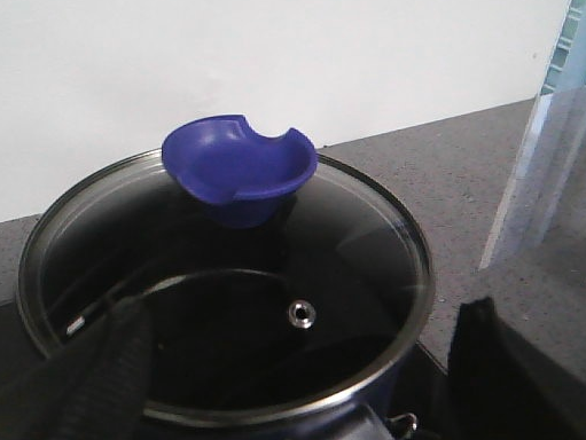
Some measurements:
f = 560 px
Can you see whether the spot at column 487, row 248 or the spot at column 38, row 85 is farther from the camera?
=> The spot at column 487, row 248
